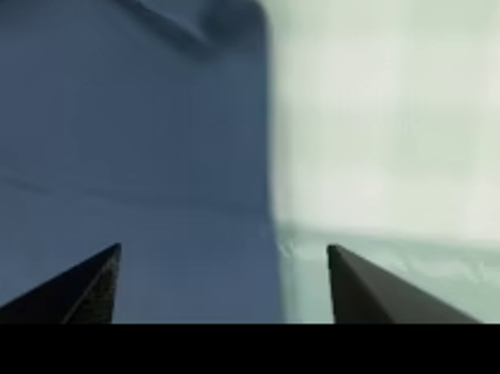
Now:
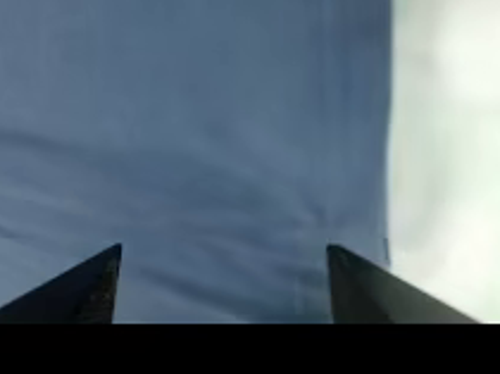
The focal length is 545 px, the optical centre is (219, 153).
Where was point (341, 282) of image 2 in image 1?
on the gripper
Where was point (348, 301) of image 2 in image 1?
on the gripper
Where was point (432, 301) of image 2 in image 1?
on the gripper
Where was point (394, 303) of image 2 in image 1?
on the gripper
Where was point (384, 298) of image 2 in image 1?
on the gripper
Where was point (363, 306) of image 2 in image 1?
on the gripper
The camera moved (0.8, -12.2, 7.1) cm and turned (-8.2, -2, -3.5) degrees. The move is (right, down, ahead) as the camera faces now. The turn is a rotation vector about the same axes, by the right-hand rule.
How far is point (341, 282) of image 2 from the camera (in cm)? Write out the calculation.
Same point in image 1: it moves with the camera, so can't triangulate
Depth by eye ≈ 17.8 cm
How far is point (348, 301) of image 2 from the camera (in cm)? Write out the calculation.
Same point in image 1: it moves with the camera, so can't triangulate
Depth by eye ≈ 17.4 cm
